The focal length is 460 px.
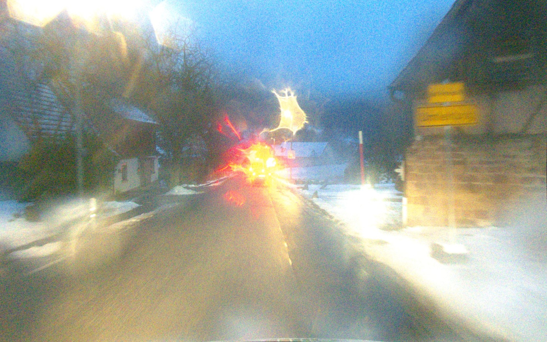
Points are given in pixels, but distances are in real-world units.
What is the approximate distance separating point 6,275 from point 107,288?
2.85 m

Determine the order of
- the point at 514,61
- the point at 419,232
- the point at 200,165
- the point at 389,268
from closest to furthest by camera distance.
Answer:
the point at 389,268 < the point at 514,61 < the point at 419,232 < the point at 200,165

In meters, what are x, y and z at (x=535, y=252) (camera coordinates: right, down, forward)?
(4.40, 1.37, 7.84)

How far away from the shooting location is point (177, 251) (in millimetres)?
9081

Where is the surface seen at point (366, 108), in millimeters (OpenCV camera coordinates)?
(2172, -1412, 11331)

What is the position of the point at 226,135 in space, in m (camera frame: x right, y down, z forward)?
(-7.75, -4.63, 69.08)

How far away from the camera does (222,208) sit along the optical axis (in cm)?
1767

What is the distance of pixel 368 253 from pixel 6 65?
989 cm

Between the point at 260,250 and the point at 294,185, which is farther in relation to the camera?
the point at 294,185

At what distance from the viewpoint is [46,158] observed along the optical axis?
58.6ft

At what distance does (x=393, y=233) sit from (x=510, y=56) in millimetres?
4915

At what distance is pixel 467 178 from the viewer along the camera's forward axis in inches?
463

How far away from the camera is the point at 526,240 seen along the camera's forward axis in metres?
8.98

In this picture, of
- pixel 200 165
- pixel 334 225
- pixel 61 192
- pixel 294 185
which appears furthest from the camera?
pixel 200 165

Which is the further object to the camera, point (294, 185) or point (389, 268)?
point (294, 185)

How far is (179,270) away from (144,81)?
995cm

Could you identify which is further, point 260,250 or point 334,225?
point 334,225

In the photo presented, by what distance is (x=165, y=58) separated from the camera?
1535cm

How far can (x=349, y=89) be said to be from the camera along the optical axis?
11.3m

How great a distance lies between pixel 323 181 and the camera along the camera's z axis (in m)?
37.1

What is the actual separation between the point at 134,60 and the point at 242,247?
29.7 feet

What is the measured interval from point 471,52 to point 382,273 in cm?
677

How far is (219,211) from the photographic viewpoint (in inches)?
666
